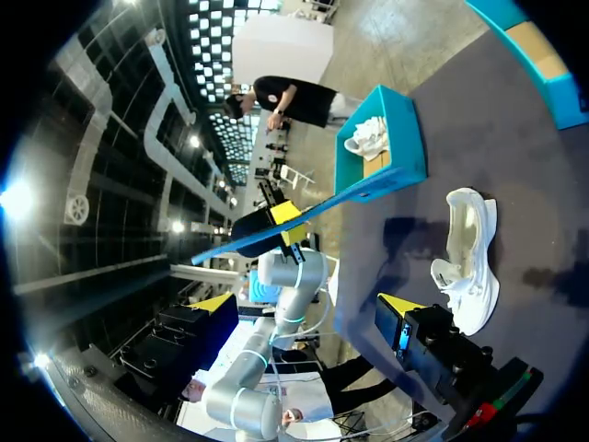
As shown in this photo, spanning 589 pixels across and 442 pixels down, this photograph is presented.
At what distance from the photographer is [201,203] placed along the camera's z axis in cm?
722.7

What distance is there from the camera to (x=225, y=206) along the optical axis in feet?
24.335

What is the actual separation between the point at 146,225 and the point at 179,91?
4644mm

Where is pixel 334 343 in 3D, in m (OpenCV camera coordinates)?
(0.418, 1.816, 2.586)

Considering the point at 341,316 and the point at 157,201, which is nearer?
the point at 341,316

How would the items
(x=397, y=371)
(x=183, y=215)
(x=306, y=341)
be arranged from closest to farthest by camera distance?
(x=397, y=371) → (x=306, y=341) → (x=183, y=215)

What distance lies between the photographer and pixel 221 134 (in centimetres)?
683.0

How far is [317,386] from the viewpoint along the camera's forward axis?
2.971 feet

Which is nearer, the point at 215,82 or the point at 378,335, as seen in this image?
the point at 378,335

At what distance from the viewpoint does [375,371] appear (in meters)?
1.549

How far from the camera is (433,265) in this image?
263mm

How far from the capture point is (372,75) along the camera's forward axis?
2058 mm

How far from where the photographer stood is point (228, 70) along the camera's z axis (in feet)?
14.793

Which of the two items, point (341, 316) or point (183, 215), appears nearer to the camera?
point (341, 316)

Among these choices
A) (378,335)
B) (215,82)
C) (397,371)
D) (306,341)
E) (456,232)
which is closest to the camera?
(456,232)

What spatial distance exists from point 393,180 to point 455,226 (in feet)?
0.839

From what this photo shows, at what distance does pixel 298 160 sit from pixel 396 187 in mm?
5859

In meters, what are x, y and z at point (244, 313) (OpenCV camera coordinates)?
(-1.689, 2.329, 4.622)

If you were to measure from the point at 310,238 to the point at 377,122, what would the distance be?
340.4 cm

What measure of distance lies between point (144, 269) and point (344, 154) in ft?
21.806

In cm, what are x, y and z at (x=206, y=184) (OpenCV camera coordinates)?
(-420.3, -174.2, 717.3)

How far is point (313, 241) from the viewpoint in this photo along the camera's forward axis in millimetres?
3851

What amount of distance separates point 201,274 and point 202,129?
18.899 feet
